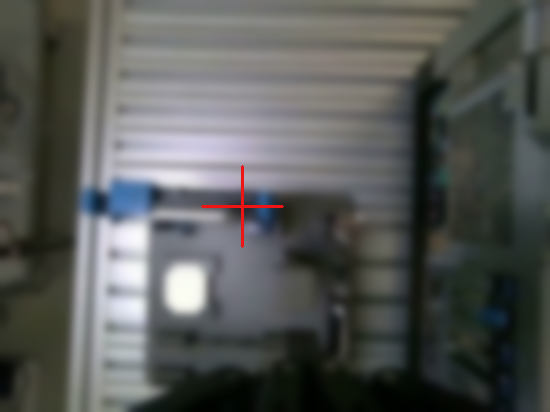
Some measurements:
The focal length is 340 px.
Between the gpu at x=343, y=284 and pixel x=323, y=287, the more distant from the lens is pixel x=323, y=287.
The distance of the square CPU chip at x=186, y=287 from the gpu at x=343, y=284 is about 16 centimeters.
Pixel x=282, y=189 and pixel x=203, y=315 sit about 15 centimeters from each other.
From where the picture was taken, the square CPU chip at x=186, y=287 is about 34 centimeters away.
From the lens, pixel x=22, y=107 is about 111 centimeters away.
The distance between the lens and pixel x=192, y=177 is 37 centimeters.
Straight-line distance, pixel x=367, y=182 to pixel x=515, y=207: 16 centimeters.
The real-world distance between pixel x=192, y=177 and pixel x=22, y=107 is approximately 110 centimeters.
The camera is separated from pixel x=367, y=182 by 36 centimeters.
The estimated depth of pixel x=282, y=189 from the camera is 37 centimeters.
